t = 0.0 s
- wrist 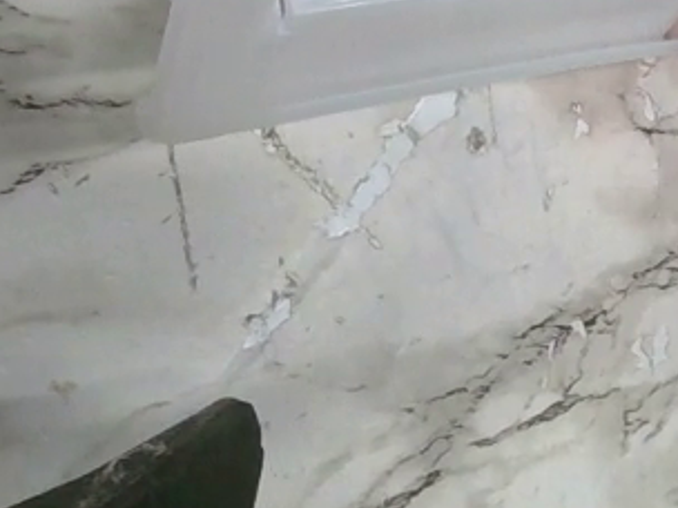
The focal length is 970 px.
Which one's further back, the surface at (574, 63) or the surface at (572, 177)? the surface at (572, 177)
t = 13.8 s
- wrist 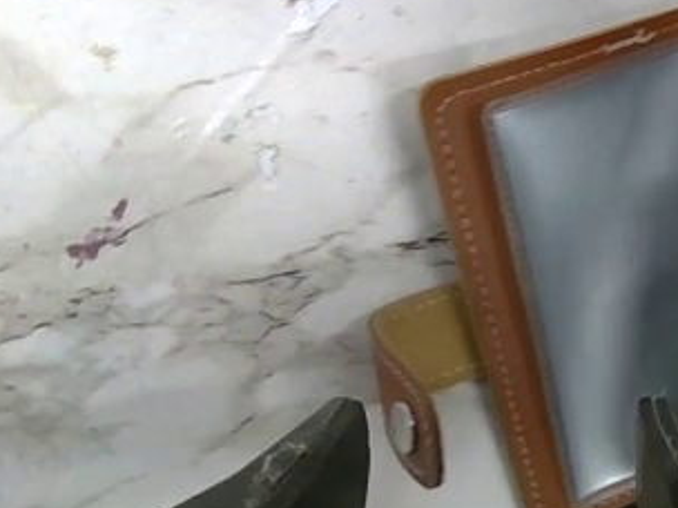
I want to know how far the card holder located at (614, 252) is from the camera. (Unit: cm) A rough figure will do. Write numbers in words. nineteen centimetres
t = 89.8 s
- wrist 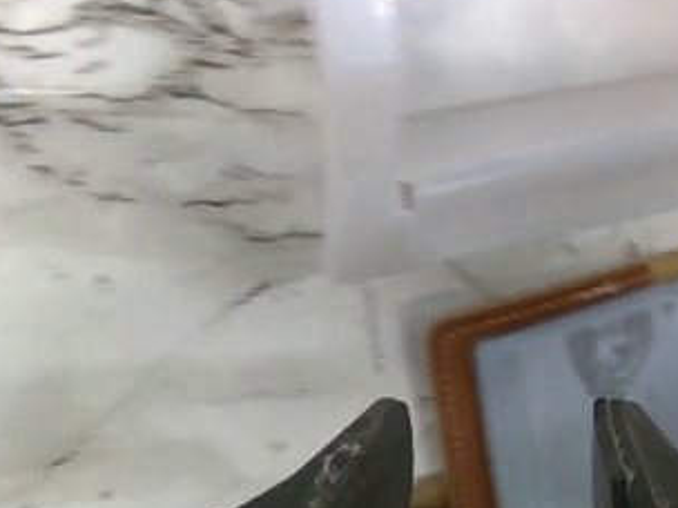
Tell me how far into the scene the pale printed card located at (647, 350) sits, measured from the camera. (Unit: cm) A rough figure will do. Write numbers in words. twenty-two centimetres
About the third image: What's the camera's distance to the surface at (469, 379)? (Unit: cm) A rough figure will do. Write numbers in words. twenty-two centimetres
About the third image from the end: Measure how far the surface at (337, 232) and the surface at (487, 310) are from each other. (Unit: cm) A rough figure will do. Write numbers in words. four centimetres
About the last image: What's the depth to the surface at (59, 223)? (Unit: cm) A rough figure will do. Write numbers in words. twenty centimetres
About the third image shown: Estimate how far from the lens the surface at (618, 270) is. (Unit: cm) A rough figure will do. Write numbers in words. twenty-two centimetres
